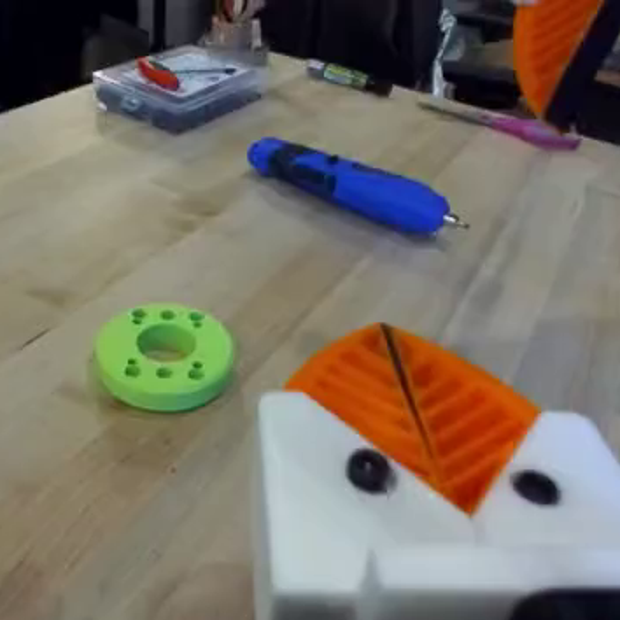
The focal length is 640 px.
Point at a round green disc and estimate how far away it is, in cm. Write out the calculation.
Pixel: (165, 344)
Endpoints: (95, 357), (233, 357)
Apparent size = 233 - 95 = 138 px
Real size ≈ 8.6 cm
Depth = focal length * real size / apparent size = 640 * 8.6 / 138 = 39.9 cm
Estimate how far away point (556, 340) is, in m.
0.481
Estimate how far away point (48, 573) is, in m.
0.299
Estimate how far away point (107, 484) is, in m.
0.342
